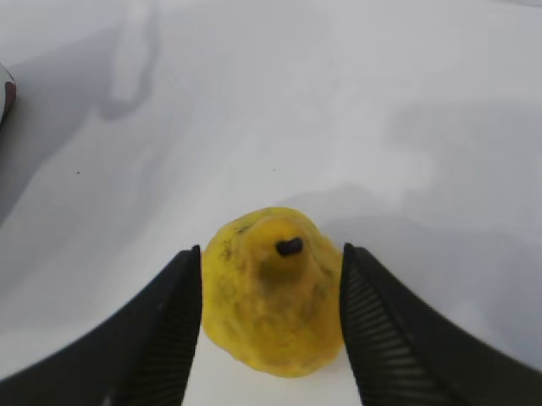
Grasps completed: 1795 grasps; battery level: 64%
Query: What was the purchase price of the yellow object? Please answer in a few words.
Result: The photo cannot show that.
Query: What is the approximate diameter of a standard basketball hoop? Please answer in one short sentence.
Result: A standard basketball hoop is approximately 46 centimetres in diameter.
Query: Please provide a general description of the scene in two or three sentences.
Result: A lumpy, rounded yellow object with a small dark tip rests on a pale, smooth surface between two gripper fingers. Soft shadows fall across the surface, and part of another object is visible at the left edge.
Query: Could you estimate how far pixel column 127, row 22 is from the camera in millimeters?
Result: About 422 millimetres
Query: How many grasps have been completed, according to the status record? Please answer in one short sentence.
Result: A total of 1795 grasps have been completed.
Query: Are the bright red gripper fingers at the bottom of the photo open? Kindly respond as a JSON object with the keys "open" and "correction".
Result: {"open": true, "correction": "The gripper fingers are black or very dark, not bright red."}
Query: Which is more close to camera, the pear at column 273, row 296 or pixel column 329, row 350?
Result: The pear at column 273, row 296
